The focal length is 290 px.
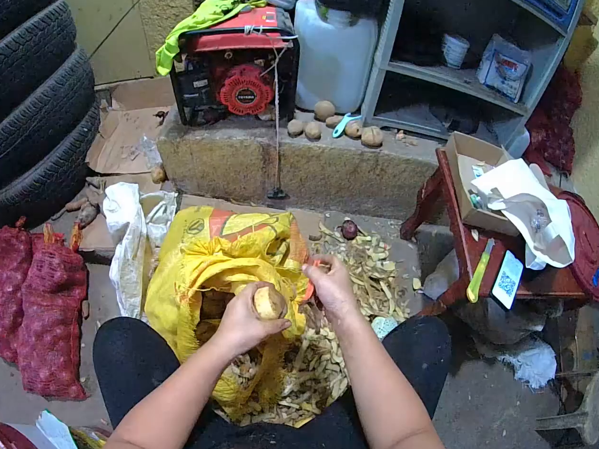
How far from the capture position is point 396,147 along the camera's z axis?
89.0 cm

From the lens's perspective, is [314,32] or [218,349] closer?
[218,349]

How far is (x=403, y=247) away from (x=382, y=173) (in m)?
0.310

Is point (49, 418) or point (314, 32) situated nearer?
point (49, 418)

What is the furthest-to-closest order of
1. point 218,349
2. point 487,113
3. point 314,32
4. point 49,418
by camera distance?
point 487,113, point 314,32, point 49,418, point 218,349

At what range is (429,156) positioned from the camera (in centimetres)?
87.3

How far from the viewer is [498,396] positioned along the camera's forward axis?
2.515ft

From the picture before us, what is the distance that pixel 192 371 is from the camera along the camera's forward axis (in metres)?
0.314

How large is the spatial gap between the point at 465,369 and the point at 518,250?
0.493 meters

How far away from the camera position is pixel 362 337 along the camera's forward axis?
36.4 cm

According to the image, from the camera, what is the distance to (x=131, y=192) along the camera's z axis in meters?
0.715

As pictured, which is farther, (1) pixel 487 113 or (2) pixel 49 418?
(1) pixel 487 113

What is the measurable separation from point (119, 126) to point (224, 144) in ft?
2.140

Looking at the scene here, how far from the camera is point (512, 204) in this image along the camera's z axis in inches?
22.90

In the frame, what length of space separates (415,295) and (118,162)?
1243mm

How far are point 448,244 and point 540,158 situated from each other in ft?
1.892

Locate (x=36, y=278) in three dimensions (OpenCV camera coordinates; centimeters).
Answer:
(-86.6, 16.3, 66.6)

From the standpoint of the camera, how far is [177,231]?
33.21 inches

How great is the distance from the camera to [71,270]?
0.754 metres

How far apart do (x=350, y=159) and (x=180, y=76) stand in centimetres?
57.3

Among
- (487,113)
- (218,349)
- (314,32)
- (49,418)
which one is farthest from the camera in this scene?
(487,113)

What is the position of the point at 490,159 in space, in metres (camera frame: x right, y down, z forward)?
(0.608, -0.213, 0.767)

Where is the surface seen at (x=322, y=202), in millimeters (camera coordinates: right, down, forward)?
(85, -84, 1089)
